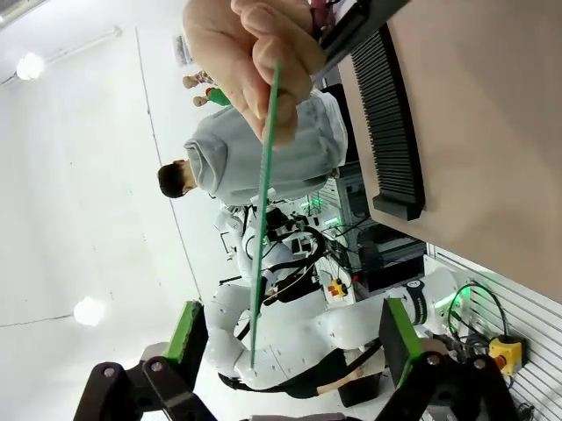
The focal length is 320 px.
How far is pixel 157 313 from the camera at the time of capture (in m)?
5.20

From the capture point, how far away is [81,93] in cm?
416.4

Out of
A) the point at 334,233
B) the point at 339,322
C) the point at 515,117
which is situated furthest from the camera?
the point at 334,233

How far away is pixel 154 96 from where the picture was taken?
14.982ft

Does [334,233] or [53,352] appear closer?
[334,233]

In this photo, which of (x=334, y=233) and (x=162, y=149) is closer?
(x=334, y=233)

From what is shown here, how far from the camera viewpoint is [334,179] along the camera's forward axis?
6.098ft

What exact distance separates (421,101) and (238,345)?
0.73m

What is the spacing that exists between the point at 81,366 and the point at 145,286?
1.87 m

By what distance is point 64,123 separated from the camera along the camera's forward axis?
13.691ft

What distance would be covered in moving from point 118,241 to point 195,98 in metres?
2.65

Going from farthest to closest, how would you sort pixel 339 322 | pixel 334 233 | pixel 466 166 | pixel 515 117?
pixel 334 233, pixel 339 322, pixel 466 166, pixel 515 117

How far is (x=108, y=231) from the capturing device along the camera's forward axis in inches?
185.40

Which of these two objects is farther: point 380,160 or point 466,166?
point 380,160

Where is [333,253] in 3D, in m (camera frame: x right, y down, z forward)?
(0.357, 0.251, 2.196)

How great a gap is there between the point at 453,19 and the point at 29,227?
6.04 m

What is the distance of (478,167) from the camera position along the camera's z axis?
42.9 cm

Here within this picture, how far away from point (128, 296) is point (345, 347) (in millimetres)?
5246

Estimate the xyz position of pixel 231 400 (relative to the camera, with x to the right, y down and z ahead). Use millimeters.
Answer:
(-580, 2073, 3135)

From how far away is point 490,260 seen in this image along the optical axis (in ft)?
1.45

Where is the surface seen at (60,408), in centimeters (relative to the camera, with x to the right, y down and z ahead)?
(-314.7, 270.2, 306.1)

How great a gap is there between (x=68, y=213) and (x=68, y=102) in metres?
1.87

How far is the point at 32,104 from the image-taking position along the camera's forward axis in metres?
3.92
